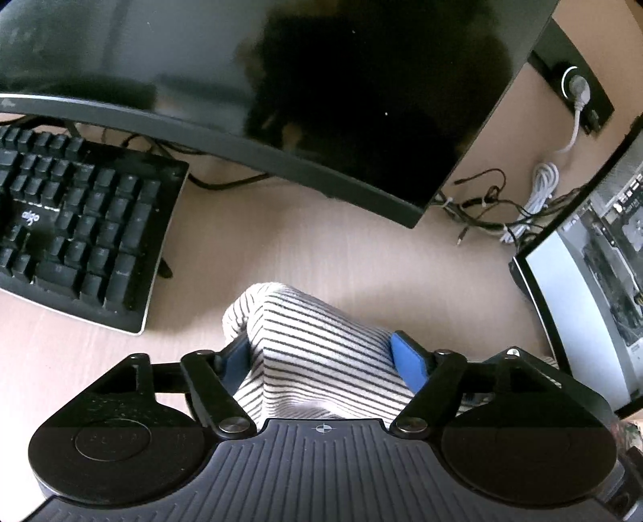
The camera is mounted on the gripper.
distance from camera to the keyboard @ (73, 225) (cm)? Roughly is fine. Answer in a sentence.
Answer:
Along the camera's viewing axis, the keyboard @ (73, 225) is 15 centimetres out.
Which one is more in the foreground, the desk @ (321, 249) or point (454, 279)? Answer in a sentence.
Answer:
Of the desk @ (321, 249) and point (454, 279), the camera is closer to the desk @ (321, 249).
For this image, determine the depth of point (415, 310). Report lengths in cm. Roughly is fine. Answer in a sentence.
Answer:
The range from the camera to point (415, 310) is 30 centimetres.
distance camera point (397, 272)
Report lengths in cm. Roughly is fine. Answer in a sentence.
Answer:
From the lens, point (397, 272) is about 33 centimetres away.
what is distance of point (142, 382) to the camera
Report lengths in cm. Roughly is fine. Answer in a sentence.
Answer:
The depth of point (142, 382) is 7 centimetres.
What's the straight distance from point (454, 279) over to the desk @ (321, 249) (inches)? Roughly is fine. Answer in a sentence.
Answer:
The direct distance between point (454, 279) and the desk @ (321, 249) works out to 8 inches.
